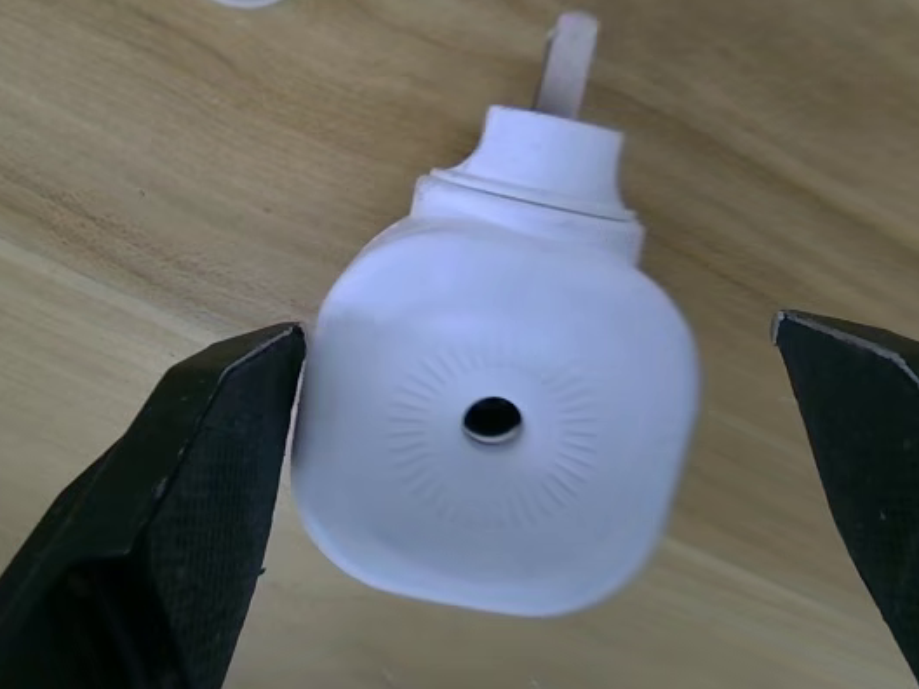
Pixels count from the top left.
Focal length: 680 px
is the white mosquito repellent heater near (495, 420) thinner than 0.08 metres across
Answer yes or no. Yes
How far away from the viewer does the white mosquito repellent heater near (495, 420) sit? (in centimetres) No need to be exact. 9
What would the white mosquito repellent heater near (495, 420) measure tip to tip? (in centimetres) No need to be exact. 8
